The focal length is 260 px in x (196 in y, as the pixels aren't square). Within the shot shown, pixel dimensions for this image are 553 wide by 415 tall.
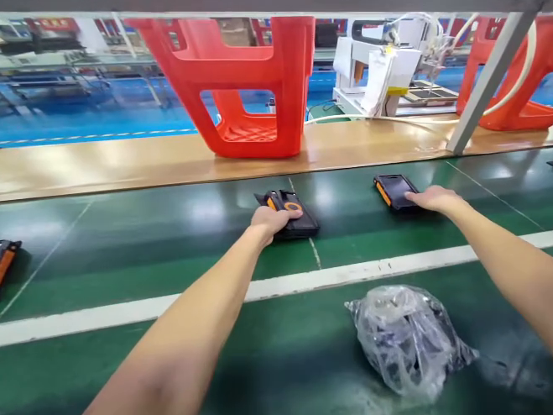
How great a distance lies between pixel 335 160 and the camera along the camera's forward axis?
1080mm

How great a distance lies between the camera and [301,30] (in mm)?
509

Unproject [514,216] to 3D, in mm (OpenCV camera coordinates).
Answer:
(594, 35, 591)

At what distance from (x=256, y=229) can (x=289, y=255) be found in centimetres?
14.0

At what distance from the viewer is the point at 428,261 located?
0.489 meters

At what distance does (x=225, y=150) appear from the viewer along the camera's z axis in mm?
835

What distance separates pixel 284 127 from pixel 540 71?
2.914 ft

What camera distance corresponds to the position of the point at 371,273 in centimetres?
48.4

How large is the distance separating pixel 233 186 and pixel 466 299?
28.90 inches

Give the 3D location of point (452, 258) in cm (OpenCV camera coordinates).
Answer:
(34.3, 13.2, 49.1)

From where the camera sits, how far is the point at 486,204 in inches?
25.25

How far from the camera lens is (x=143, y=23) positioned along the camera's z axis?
54.3 centimetres

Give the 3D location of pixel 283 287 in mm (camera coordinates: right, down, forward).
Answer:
(15, 180, 487)

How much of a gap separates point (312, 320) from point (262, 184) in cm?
56.2

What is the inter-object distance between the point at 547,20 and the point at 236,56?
958 millimetres

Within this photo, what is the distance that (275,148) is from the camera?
79.5 cm

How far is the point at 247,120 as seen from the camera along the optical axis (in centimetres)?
110.0
